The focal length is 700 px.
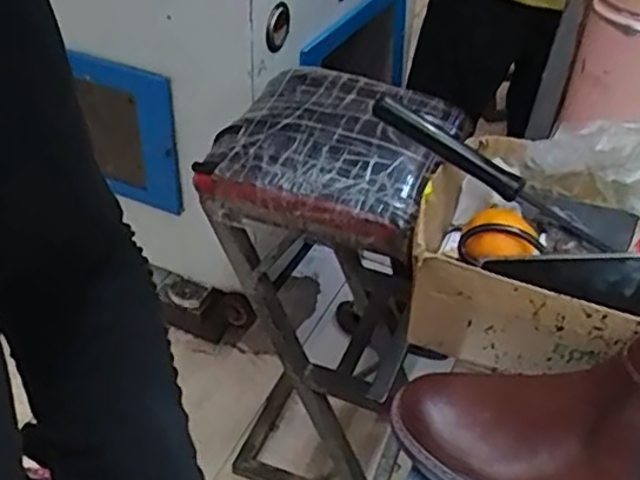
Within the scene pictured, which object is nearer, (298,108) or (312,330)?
(298,108)

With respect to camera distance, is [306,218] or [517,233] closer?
[517,233]

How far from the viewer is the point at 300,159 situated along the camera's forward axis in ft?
2.839

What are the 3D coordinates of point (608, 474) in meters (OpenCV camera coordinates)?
(0.182, 0.148, 0.445)

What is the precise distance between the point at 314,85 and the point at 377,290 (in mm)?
403

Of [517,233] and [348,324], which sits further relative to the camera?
[348,324]

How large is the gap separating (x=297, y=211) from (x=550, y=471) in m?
0.469

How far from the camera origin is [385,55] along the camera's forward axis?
1809mm

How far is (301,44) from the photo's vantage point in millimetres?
1302

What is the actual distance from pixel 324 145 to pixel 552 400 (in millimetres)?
485

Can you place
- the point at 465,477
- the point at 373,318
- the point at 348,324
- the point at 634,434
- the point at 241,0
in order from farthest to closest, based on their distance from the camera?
the point at 348,324
the point at 373,318
the point at 241,0
the point at 465,477
the point at 634,434

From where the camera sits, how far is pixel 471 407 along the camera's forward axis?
1.610 ft

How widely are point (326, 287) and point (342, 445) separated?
0.543m

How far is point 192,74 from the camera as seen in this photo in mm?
1223

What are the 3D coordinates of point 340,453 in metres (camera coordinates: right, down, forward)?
(0.034, 0.354, 1.159)

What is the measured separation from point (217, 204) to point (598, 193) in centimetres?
46.9

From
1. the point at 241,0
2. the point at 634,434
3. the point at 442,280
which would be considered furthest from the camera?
the point at 241,0

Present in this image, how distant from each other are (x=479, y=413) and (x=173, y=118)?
3.166 ft

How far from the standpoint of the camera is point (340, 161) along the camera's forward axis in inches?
33.79

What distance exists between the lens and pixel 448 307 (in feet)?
1.826

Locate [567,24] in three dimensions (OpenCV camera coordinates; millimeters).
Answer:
(303, -264, 861)

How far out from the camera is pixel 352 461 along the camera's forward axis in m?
1.167

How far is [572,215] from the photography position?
615 mm
